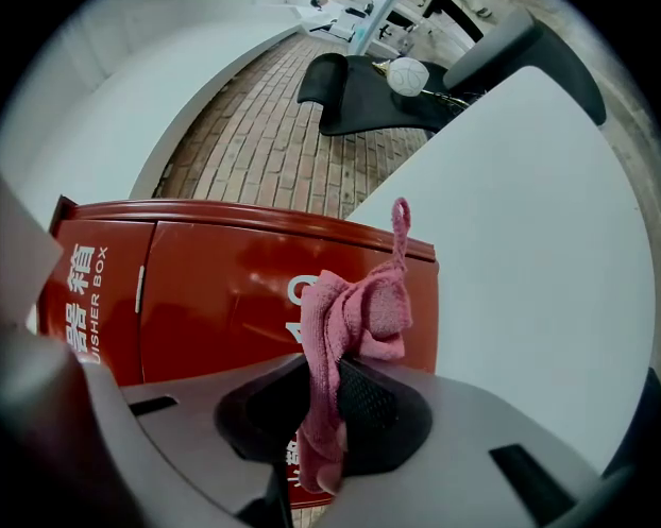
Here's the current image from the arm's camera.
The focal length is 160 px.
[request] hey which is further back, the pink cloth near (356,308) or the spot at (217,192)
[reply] spot at (217,192)
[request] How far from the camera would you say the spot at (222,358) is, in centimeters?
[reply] 9.0
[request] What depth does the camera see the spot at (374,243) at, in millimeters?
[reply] 148
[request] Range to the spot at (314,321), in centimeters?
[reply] 9.8
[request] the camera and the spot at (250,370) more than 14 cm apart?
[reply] no
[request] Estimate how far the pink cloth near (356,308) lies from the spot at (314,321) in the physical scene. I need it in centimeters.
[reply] 2.8
